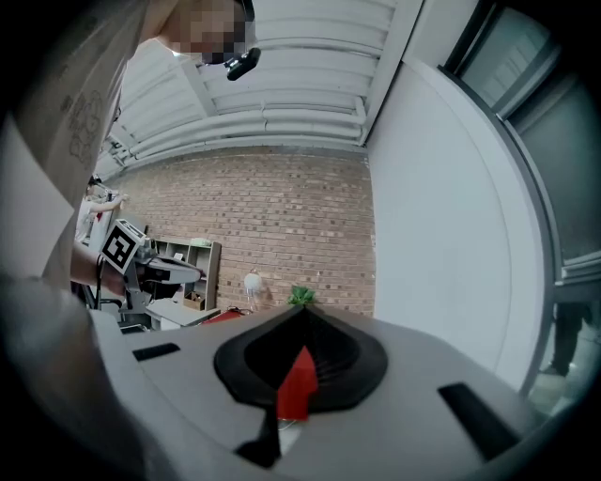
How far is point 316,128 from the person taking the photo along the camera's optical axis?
1.230 metres

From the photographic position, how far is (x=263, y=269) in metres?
1.212

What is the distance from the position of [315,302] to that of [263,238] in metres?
0.744

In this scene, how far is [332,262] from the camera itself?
4.034ft

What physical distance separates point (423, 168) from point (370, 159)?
3.045 ft

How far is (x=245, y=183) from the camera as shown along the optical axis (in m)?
1.413

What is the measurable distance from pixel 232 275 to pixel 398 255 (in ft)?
4.587

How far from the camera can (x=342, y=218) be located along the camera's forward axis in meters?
1.326

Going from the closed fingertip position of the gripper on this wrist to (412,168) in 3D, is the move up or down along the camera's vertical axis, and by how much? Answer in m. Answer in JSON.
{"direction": "up", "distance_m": 0.504}

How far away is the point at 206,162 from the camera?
4.917 ft

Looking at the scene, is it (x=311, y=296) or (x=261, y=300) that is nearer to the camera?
(x=311, y=296)

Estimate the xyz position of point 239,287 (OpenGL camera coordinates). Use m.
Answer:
(-0.588, -0.473, -1.171)

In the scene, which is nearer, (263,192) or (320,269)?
(320,269)

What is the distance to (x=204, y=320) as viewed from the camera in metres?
0.841

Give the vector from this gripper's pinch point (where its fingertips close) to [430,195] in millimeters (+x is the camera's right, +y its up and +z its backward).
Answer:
(719, 274, -520)

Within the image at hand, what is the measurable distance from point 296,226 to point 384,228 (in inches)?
31.28

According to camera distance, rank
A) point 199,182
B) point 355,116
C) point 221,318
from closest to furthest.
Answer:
point 221,318 → point 355,116 → point 199,182

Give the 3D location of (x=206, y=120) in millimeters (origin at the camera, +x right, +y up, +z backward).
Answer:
(-1079, 1252, -1101)

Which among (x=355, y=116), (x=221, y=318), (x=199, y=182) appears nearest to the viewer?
(x=221, y=318)

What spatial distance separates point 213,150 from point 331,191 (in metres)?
1.673

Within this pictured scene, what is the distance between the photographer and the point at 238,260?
48.27 inches

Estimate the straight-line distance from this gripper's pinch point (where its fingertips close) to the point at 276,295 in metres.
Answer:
1.181

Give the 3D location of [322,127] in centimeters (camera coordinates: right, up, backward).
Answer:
(18.1, 109.1, -122.1)

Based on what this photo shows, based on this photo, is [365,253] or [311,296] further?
[365,253]

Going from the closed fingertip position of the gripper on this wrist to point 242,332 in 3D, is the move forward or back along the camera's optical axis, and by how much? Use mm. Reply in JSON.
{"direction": "back", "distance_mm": 44}

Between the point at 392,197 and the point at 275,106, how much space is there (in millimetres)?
1588

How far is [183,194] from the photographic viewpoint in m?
1.389
